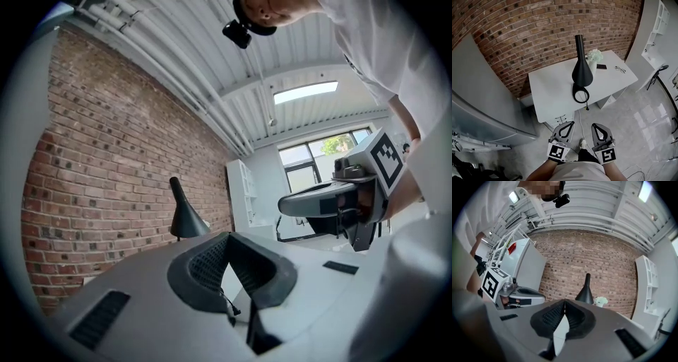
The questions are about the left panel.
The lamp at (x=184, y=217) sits 0.353 meters from the camera.
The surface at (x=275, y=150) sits 2.957 meters from the camera.
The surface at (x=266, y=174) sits 2.875 meters from the camera.
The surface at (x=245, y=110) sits 2.105 meters from the camera.
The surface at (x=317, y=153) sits 2.701 meters from the camera.
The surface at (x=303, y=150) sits 2.893 meters from the camera.
